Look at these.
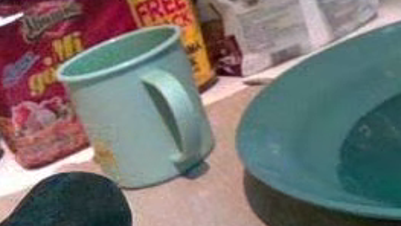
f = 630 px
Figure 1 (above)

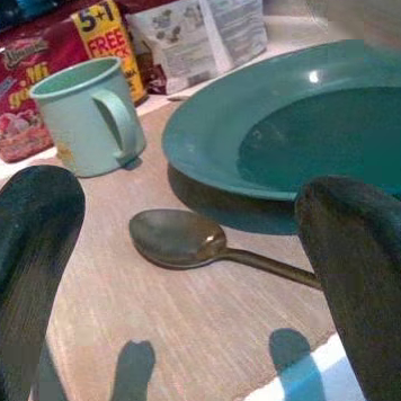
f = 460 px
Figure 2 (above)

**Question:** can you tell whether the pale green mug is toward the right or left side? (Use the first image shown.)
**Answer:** left

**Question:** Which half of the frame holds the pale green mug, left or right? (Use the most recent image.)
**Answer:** left

